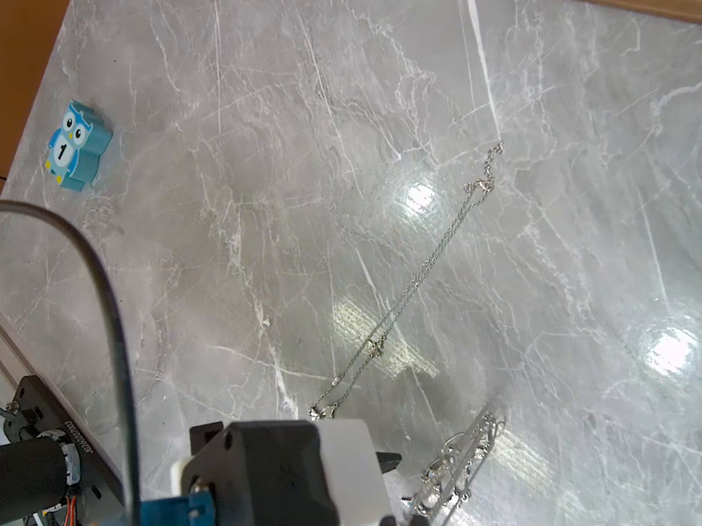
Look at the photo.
Input: Would you say the blue owl block near (82, 141) is wider than 3 cm?
[A] No [B] Yes
Output: B
Input: Distance of the blue owl block near (82, 141) from the lens?
[A] 39.0 cm [B] 17.9 cm
Output: A
